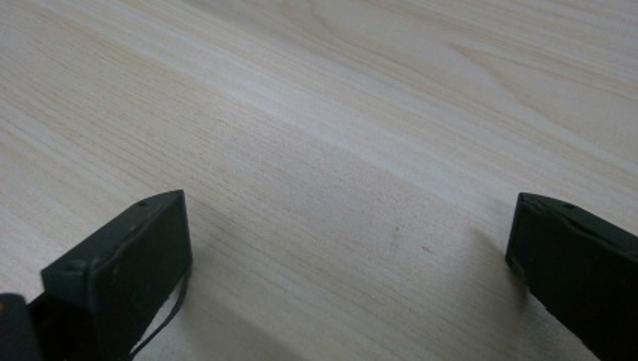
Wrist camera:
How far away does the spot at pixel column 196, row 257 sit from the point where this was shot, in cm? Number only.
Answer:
9.7
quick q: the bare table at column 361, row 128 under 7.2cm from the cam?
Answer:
no
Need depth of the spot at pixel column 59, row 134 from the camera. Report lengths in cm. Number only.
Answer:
11.7
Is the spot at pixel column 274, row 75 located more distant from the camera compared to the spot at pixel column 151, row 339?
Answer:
yes
